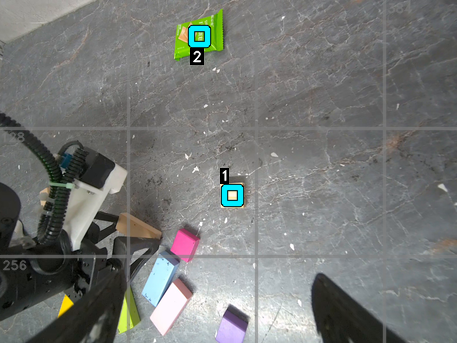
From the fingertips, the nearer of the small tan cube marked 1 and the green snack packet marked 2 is the small tan cube.
